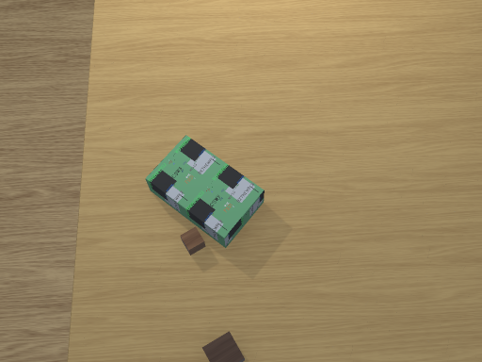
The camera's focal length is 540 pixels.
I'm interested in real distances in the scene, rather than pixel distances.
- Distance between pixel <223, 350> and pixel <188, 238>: 21.8 cm
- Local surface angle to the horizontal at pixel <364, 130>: 0°
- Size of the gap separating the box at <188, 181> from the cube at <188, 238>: 0.9 cm
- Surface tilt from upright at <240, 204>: 90°
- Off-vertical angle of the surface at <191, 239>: 90°
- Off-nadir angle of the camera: 24°
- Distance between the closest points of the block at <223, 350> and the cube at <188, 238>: 16.9 cm
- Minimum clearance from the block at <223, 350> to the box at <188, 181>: 16.4 cm
